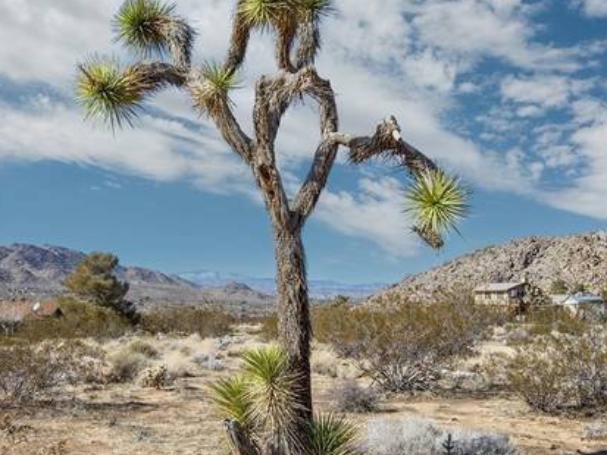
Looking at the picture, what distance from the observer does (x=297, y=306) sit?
25.3 feet

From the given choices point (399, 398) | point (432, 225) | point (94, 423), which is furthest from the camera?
point (399, 398)

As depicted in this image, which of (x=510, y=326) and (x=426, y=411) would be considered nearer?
(x=426, y=411)

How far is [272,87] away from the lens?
8.12m

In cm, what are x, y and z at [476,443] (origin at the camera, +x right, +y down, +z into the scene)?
(215, 270, 892)

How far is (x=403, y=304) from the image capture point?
17.7 m

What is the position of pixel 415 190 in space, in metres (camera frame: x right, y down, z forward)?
(1.30, -0.44, 8.27)

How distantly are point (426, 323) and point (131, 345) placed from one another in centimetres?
1117

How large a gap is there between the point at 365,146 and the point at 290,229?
132 centimetres

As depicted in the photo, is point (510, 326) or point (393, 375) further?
point (510, 326)

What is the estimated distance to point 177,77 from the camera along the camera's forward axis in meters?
8.83

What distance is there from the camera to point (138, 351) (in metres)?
22.3

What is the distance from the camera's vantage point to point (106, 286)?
4073cm

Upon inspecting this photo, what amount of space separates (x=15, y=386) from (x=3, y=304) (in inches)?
1247

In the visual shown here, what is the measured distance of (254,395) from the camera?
7362mm

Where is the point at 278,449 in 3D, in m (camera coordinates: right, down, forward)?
(-0.26, 2.31, 7.33)

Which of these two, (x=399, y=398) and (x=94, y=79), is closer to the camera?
(x=94, y=79)

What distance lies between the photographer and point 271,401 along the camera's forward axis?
286 inches

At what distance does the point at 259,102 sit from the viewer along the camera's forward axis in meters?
8.11

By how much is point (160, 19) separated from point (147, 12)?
0.72ft

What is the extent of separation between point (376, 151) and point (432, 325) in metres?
8.37

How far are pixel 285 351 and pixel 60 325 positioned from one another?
2132 centimetres

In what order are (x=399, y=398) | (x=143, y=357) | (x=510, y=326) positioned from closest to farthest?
1. (x=399, y=398)
2. (x=143, y=357)
3. (x=510, y=326)
